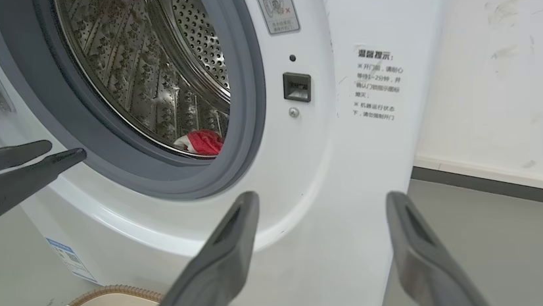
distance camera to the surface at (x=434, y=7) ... 17.7 cm.
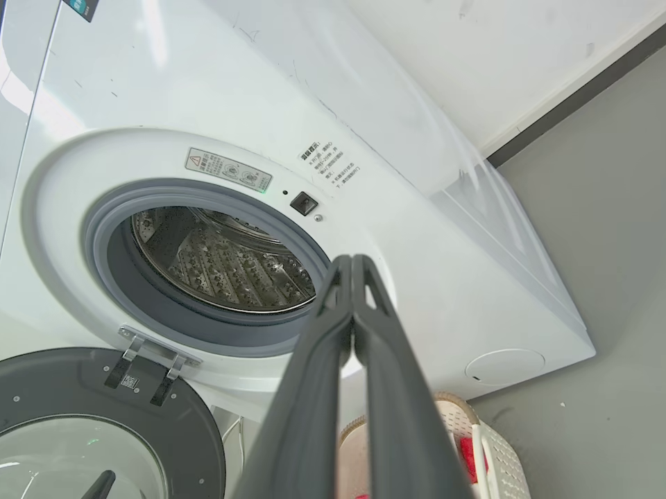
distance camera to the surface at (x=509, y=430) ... 52.8 cm.
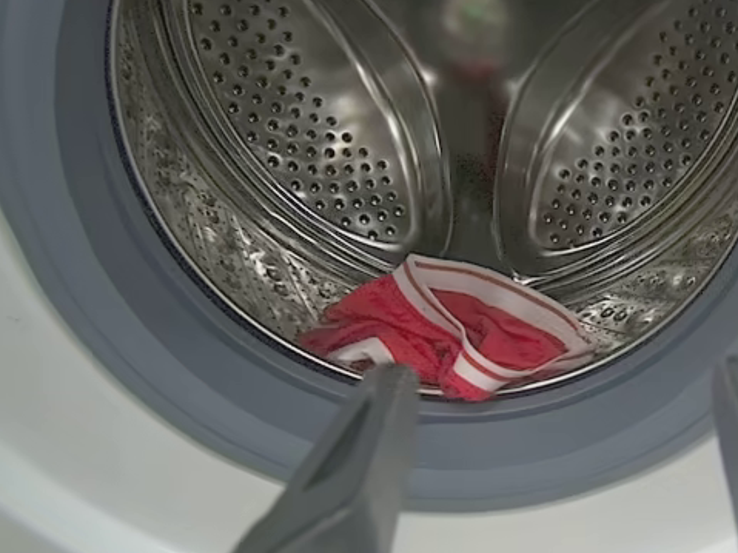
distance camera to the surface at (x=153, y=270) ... 40.8 cm.
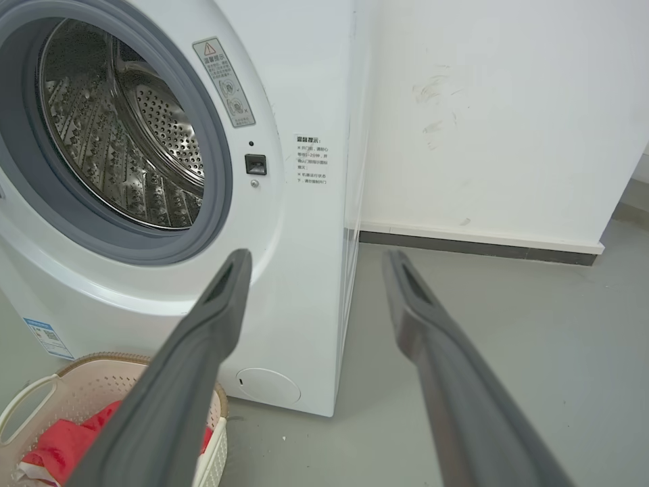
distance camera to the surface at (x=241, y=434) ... 58.2 cm.
